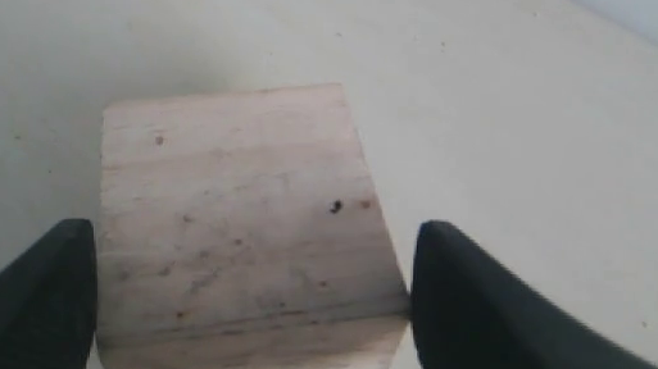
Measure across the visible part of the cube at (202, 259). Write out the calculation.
Real span ≈ 5.8 cm
Endpoints: (98, 268), (391, 244)
Span in pixels = √((391 − 98)² + (268 − 244)²) = 294 px
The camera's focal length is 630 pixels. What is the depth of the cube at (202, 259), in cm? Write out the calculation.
Distance = focal length × real span ÷ span in pixels = 630 × 5.8 ÷ 294 = 12.4 cm
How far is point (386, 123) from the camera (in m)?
0.224
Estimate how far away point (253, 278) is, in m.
0.122
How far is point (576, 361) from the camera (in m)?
0.075
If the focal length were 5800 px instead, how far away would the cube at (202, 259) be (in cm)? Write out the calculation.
Distance = focal length × real span ÷ span in pixels = 5800 × 5.8 ÷ 294 = 114.4 cm
